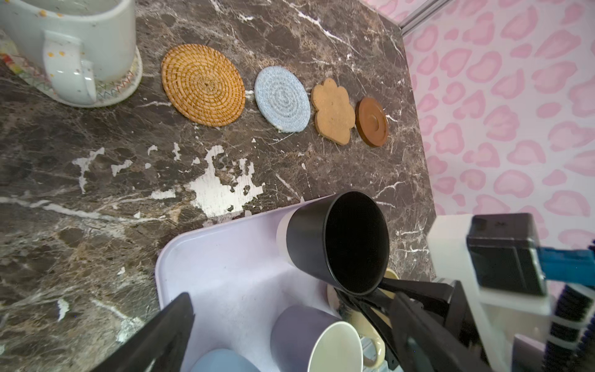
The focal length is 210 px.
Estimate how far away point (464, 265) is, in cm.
11.9
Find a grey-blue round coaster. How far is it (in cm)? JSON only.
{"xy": [282, 99], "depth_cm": 34.2}
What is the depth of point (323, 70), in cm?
42.0
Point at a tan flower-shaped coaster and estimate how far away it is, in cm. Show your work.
Pixel: (333, 111)
Edge pixels: (328, 77), (338, 144)
Apparent size = √((338 − 328)² + (144 − 77)²) = 68 px
True size ≈ 12.7 cm
Distance = focal length × true size / apparent size = 210 × 12.7 / 68 = 39.2 cm
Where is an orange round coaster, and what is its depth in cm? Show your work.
Pixel: (203, 84)
Edge pixels: (162, 85), (243, 85)
Apparent size = 243 − 162 = 81 px
True size ≈ 10.4 cm
Distance = focal length × true size / apparent size = 210 × 10.4 / 81 = 27.0 cm
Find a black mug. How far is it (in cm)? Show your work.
Pixel: (309, 238)
Edge pixels: (320, 279), (363, 193)
Apparent size = √((363 − 320)² + (279 − 193)²) = 96 px
True size ≈ 9.0 cm
Distance = focal length × true size / apparent size = 210 × 9.0 / 96 = 19.7 cm
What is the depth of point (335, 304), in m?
0.30
